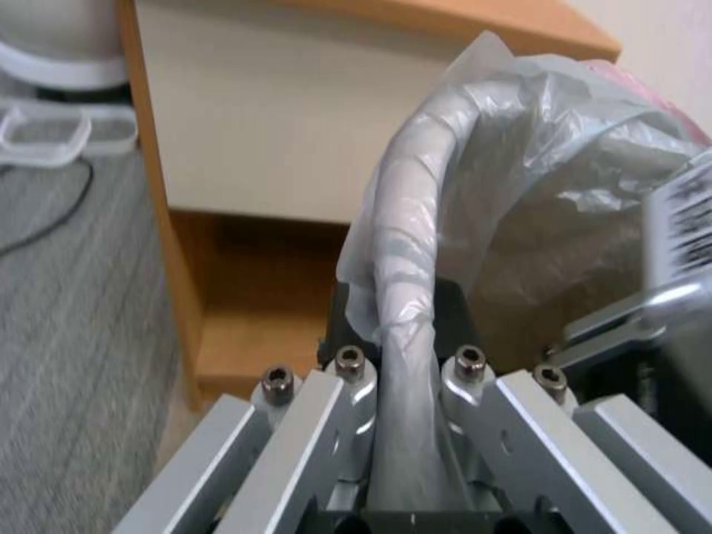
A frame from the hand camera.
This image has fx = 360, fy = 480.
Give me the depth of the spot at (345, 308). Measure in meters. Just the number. 0.112
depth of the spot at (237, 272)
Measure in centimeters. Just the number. 58.0
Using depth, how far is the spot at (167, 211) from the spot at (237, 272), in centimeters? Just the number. 25.0
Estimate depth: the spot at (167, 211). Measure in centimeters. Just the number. 33.4
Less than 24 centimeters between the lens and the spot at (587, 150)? Yes.
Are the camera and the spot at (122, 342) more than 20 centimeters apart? Yes.
